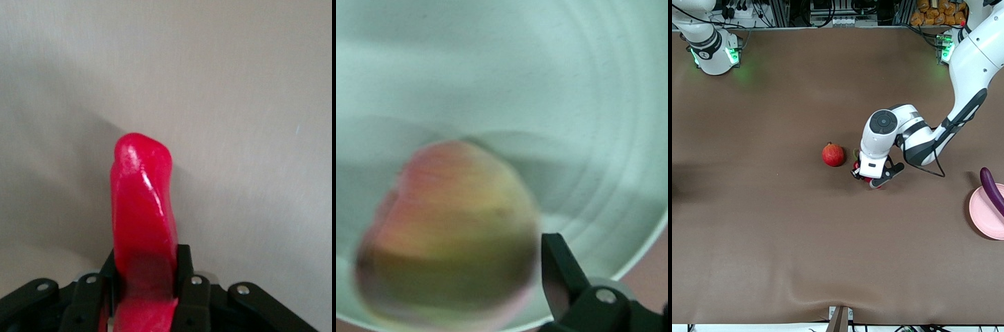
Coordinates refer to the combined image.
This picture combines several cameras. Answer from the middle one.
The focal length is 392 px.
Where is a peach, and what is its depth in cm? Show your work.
Position in the image: (449, 241)
Opposite edges: (407, 325), (507, 164)
Span in pixels = √((507 − 407)² + (325 − 164)²) = 190 px
Physical span ≈ 7.6 cm
Depth = focal length × physical span ÷ span in pixels = 392 × 7.6 ÷ 190 = 15.7 cm
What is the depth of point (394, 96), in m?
0.18
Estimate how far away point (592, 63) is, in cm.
16.1
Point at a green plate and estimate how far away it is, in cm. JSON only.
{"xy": [432, 16], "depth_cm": 16.6}
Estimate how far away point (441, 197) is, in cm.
15.4
